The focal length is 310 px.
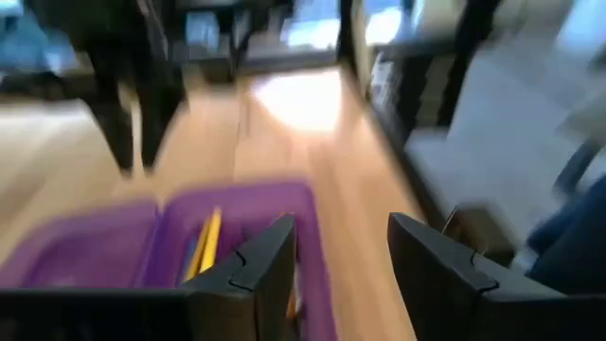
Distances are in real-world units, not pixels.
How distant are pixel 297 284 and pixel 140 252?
0.162 m

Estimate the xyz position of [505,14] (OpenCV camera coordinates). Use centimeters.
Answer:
(37.5, -29.8, 57.0)

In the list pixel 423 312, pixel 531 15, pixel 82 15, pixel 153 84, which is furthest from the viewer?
pixel 531 15

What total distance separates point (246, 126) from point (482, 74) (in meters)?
2.881

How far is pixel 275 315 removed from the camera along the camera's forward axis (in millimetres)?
74

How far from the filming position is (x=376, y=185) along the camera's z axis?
0.358 meters

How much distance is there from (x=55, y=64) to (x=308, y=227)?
0.266m

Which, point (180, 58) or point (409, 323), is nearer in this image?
point (409, 323)

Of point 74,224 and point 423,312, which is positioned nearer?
point 423,312

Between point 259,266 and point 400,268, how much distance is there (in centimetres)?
4.9

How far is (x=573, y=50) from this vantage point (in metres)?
2.817

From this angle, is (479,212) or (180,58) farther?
(180,58)

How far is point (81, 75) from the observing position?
10.20 inches

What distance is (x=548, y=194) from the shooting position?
5.128 feet

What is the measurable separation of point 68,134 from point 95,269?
29.9 centimetres

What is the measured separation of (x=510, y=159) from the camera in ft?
5.872

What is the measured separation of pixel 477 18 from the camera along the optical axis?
1.836 feet

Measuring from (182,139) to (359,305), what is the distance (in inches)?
13.30

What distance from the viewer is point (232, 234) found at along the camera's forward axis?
305 mm

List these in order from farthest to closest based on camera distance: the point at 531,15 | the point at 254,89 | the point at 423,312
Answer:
the point at 531,15, the point at 254,89, the point at 423,312

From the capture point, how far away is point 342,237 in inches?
11.98

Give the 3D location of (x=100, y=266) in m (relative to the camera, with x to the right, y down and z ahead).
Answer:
(-0.196, 0.089, 0.291)

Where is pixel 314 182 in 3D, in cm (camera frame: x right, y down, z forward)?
(1.1, 1.0, 36.7)
